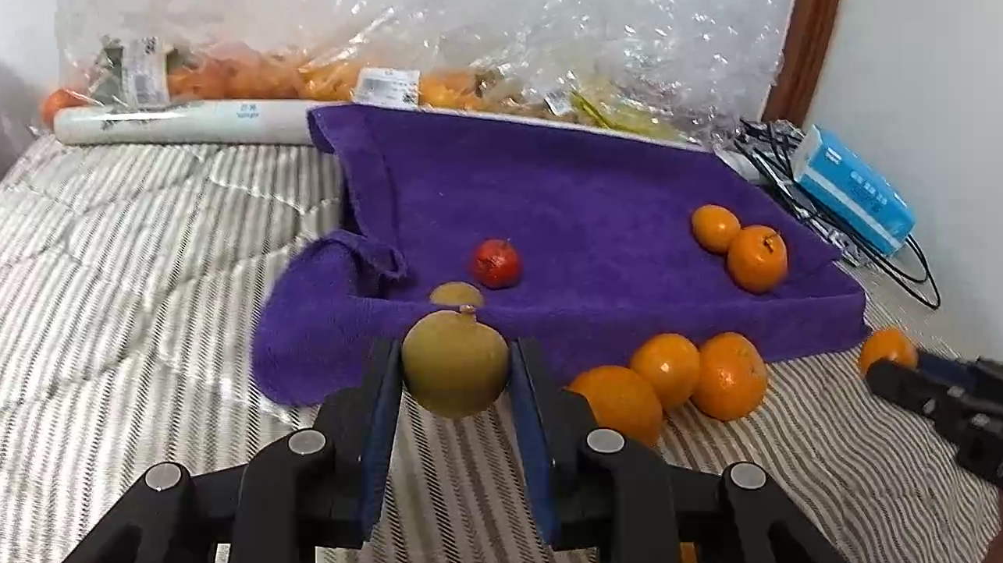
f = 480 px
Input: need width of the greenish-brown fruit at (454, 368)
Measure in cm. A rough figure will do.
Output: 3 cm, roughly.
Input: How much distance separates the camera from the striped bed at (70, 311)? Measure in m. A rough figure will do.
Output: Around 0.18 m.
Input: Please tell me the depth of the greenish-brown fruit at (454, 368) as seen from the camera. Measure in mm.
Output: 111 mm from the camera.
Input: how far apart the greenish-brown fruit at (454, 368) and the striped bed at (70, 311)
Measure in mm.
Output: 197 mm or so.
